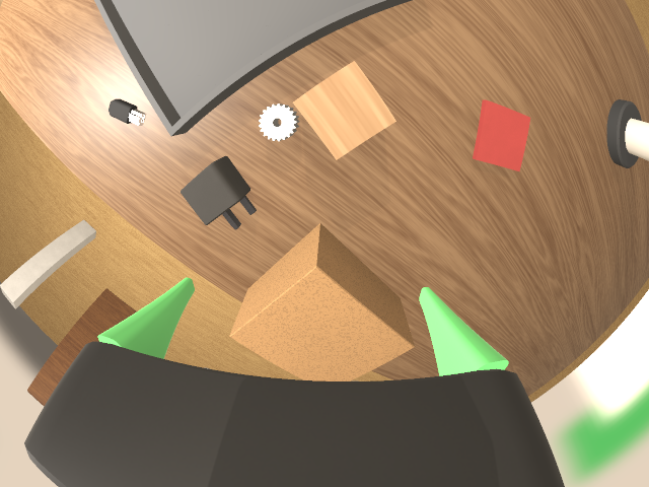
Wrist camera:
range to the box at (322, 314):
18.9 centimetres
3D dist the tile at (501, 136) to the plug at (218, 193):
24.3 centimetres
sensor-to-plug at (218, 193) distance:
18.5 centimetres
